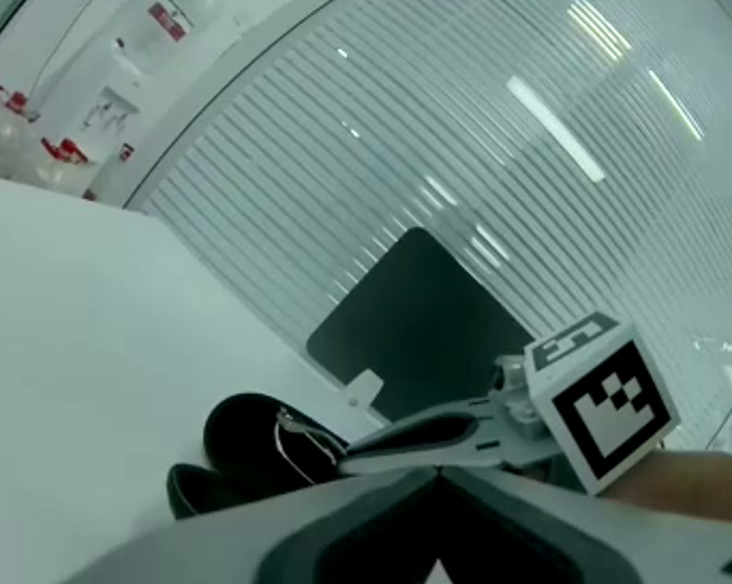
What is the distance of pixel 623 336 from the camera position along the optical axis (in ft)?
0.403

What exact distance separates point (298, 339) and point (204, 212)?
235 mm

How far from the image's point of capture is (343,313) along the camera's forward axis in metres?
0.428

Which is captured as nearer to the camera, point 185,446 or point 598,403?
point 598,403

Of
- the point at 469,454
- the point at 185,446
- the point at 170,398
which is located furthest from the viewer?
the point at 170,398

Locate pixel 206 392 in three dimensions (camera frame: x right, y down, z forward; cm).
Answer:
(-13.6, 8.2, 26.1)

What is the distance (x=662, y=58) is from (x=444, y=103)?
54.3 cm

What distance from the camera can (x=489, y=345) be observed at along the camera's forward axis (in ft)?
1.342

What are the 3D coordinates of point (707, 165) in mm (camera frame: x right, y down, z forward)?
(700, -291, 432)

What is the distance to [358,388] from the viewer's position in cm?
42.4

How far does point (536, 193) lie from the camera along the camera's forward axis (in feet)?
1.480

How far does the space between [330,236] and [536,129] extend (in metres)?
0.370

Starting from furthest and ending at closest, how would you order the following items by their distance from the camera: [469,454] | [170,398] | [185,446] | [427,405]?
[427,405], [170,398], [185,446], [469,454]

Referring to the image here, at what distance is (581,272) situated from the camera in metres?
0.450

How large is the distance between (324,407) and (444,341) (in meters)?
0.176

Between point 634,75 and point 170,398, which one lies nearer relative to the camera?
point 170,398

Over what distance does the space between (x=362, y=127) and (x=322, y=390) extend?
37.8 cm

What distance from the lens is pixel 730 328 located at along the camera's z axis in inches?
16.89

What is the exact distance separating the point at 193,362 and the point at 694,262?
0.818 meters

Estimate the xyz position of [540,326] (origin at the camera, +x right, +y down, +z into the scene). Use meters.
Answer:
(0.271, 0.052, 0.454)

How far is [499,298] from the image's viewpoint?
45.8 cm

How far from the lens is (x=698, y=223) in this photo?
1.427 ft

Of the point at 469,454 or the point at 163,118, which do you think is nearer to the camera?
the point at 469,454
